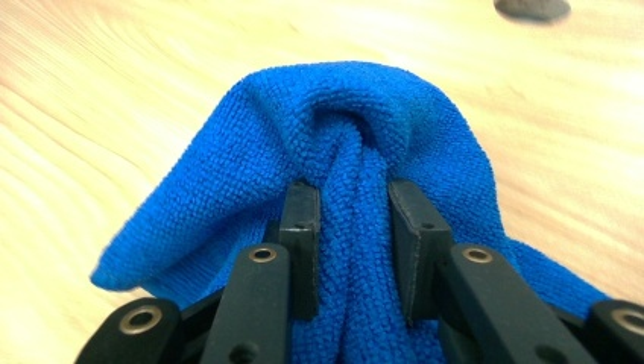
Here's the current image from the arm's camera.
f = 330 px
From where the picture was taken, the spot at pixel column 555, row 181 is about 15.1 cm away.
From where the picture was taken, the spot at pixel column 231, row 117 is about 10.3 cm away.
The spot at pixel column 462, row 302 sits 6.1 cm from the camera.
